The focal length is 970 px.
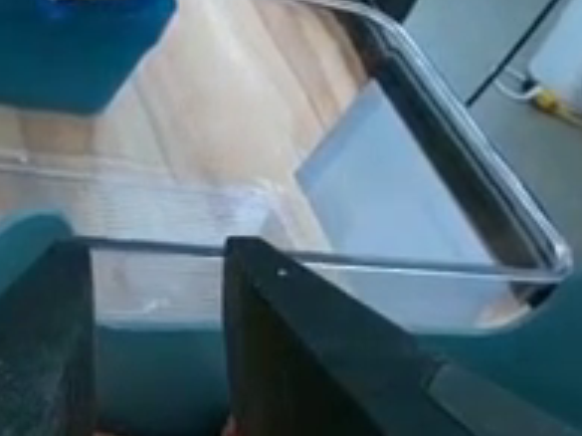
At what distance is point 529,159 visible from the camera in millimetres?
2362

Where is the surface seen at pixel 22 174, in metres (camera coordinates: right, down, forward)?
(-0.115, -0.018, 0.403)

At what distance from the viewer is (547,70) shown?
2714 mm

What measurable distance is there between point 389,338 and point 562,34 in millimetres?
2732

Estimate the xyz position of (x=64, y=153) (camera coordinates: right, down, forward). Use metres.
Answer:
(-0.101, -0.028, 0.426)

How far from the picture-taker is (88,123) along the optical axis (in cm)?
44.9

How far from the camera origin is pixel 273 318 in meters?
0.090

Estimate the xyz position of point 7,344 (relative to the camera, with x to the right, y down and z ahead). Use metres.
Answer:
(-0.022, 0.010, 0.076)

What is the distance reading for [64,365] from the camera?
0.075 m

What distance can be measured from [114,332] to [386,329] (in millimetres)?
197

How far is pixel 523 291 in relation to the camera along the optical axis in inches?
14.08

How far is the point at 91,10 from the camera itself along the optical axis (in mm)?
397

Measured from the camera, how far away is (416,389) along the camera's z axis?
74mm

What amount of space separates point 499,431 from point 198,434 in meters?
0.257

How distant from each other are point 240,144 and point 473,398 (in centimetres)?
42.5

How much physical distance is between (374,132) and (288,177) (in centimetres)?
4.7

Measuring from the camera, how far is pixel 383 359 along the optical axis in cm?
7.9
